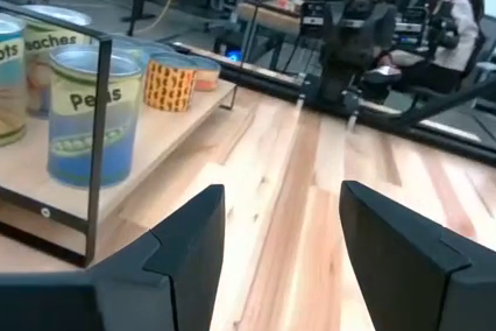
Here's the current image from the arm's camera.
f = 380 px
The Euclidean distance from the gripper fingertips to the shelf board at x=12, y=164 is 28.2 cm.
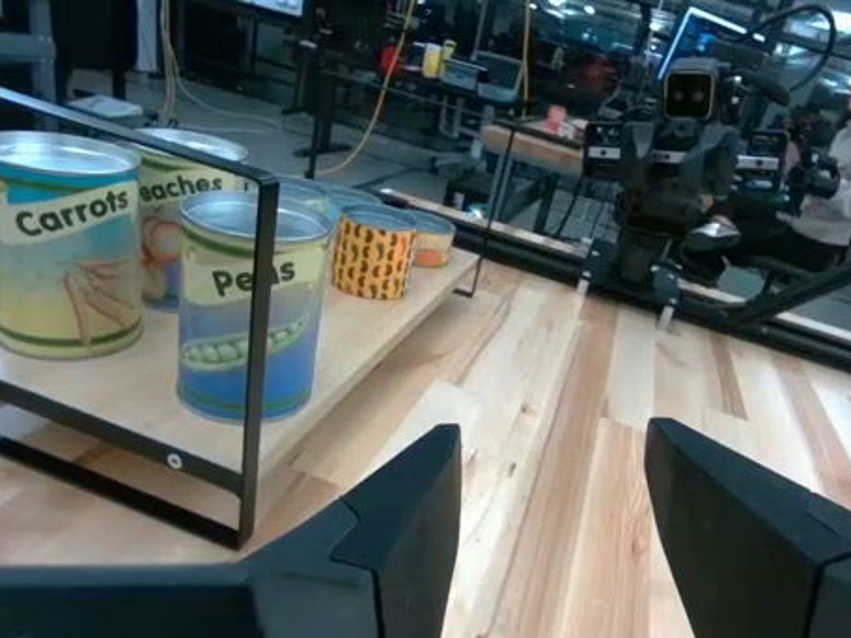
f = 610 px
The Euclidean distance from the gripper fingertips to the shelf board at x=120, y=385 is 28.1 cm.
